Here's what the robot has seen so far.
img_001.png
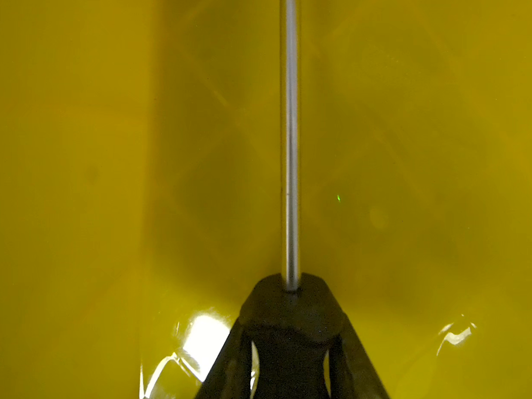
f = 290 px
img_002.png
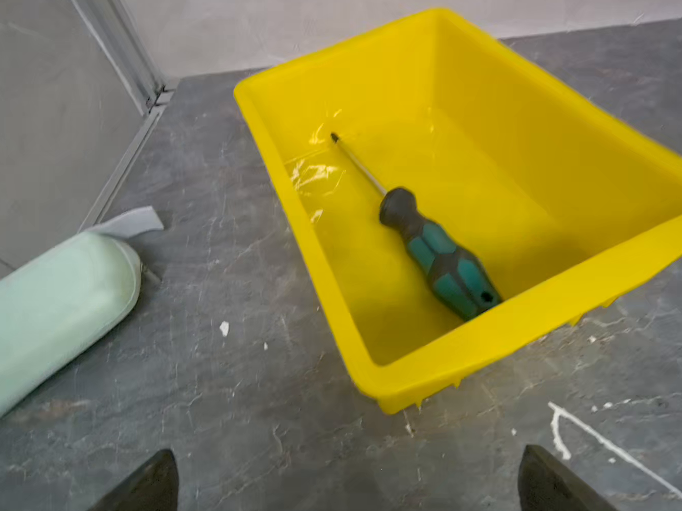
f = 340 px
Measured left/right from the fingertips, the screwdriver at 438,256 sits 53 millimetres to the right.
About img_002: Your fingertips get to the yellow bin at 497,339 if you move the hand 56 millimetres to the right, 13 millimetres up and 43 millimetres forward.
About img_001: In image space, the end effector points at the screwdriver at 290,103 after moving up.
